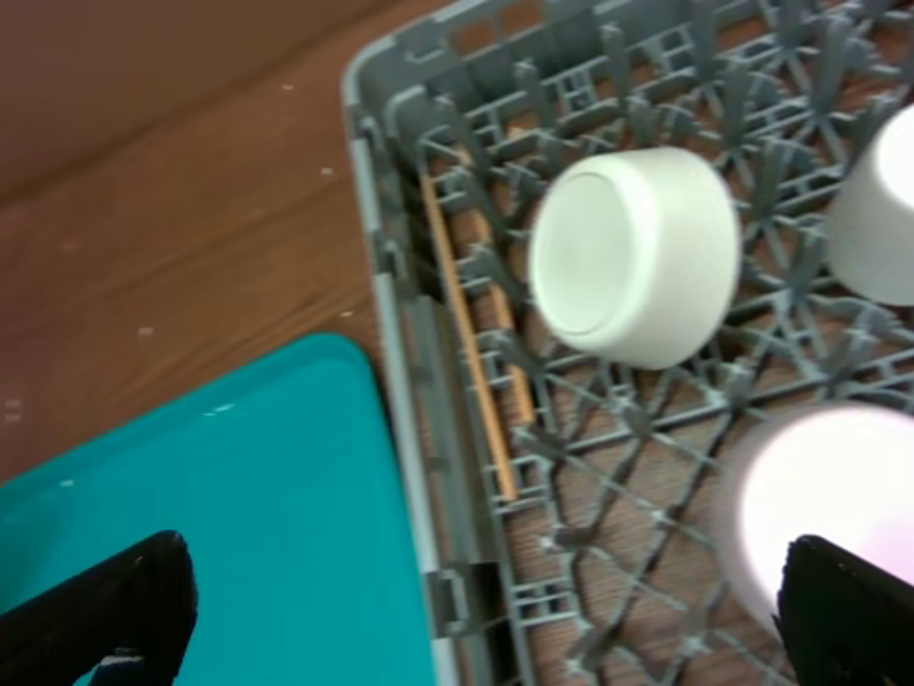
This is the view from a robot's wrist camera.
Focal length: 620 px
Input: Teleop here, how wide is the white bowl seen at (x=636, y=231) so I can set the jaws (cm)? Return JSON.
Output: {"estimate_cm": 10.7}
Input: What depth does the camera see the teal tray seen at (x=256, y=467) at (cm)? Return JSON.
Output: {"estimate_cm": 45.5}
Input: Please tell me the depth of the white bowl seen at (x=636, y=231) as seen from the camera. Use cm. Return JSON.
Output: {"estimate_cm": 27.8}
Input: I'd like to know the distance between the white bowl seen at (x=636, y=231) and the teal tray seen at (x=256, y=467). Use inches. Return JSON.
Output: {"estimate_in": 13.0}
